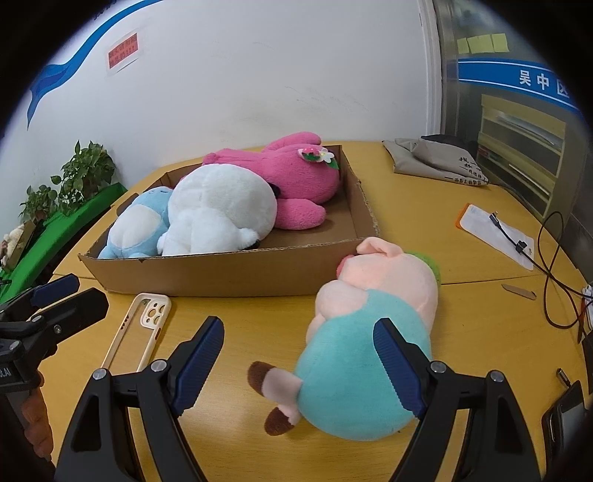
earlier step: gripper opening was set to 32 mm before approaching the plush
Operator: What's the camera depth reading for the surface at column 125, row 162?
Robot: 89.7 cm
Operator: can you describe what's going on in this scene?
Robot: a robot gripper is over a wooden table with a plush toy lying between its jaws. behind it is an open cardboard box holding a few more plush toys, with a phone case on the left and some cables and a cloth bag on the right. there are leafy plants off to the left and a white wall at the back.
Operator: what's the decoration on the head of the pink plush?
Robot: a white flower with green leaves
Operator: Can you tell me which is farther away, the point at column 349, row 365 or the cardboard box at column 230, row 273?
Robot: the cardboard box
Operator: How far is it from the surface at column 350, row 356 over to the table at column 463, row 334?
Robot: 16.9 cm
Operator: How much deeper does the table at column 463, row 334 sit in the image than the surface at column 438, row 367?
Robot: 12.2 cm
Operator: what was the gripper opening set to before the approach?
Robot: 32 mm
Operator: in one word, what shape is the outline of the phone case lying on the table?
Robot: rectangular
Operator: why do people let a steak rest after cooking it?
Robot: resting helps the meat hold onto its juices so less runs out when you cut it.
